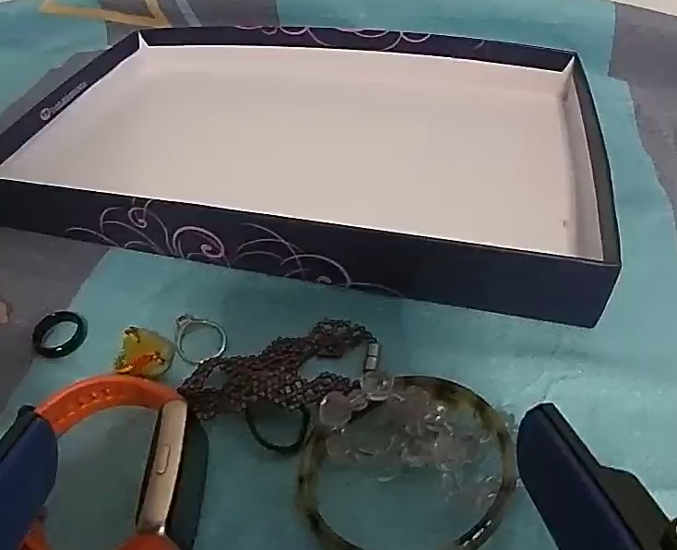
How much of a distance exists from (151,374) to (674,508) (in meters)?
0.178

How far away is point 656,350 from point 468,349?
74 mm

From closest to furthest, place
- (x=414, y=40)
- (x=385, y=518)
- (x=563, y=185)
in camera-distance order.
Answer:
(x=385, y=518) → (x=563, y=185) → (x=414, y=40)

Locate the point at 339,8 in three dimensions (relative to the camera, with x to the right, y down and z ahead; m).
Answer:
(0.004, -0.198, 0.389)

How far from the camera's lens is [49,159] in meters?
0.287

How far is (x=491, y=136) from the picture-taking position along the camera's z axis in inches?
11.34

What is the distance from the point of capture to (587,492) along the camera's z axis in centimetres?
8.4

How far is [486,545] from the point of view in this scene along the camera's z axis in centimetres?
14.2

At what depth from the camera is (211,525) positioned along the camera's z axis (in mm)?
149

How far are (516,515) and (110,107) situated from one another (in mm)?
325

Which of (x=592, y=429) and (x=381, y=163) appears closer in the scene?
(x=592, y=429)

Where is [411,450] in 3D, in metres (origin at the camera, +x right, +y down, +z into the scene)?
(0.022, 0.052, 0.162)

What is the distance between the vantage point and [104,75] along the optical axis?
0.335 meters

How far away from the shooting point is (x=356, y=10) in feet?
1.270

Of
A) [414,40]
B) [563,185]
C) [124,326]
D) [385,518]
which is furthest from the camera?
[414,40]

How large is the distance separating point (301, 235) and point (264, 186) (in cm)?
7.1

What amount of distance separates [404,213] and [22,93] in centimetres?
31.9

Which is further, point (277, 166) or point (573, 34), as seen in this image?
point (573, 34)

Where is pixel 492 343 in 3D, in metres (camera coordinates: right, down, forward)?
(0.054, 0.024, 0.193)

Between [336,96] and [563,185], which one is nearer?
[563,185]

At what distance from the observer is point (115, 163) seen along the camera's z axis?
0.932 feet

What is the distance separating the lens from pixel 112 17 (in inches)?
17.16

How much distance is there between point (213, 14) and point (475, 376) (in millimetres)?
368
